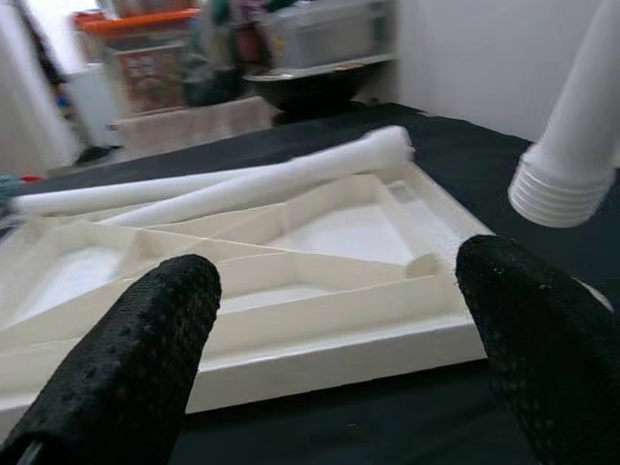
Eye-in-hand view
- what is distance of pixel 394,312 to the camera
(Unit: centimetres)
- Around 27.2 centimetres
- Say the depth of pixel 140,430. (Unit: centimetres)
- Around 6.2 centimetres
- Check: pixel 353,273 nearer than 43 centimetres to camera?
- Yes
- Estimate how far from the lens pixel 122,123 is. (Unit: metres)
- Around 1.190 metres
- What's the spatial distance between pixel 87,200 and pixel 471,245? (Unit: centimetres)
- Around 50.9 centimetres
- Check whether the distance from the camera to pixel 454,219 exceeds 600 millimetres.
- No
